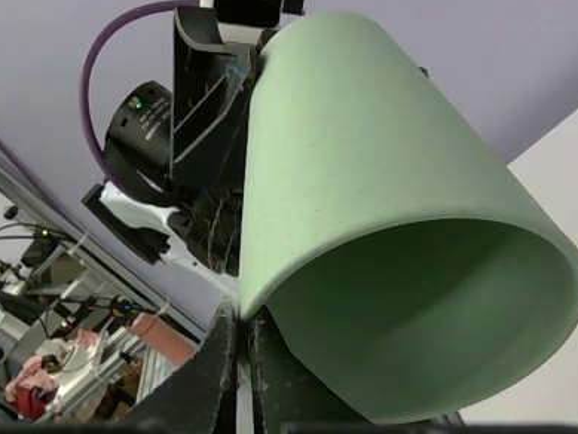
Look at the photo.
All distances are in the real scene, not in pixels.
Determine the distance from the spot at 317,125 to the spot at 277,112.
About 2.6 cm
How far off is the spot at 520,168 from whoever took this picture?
About 83.4 cm
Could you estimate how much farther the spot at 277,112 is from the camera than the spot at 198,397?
About 9.4 cm
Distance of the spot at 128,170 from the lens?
About 39.0 cm
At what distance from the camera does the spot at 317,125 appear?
About 15.7 cm
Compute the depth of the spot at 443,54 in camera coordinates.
About 84.6 cm
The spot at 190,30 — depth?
About 28.8 cm
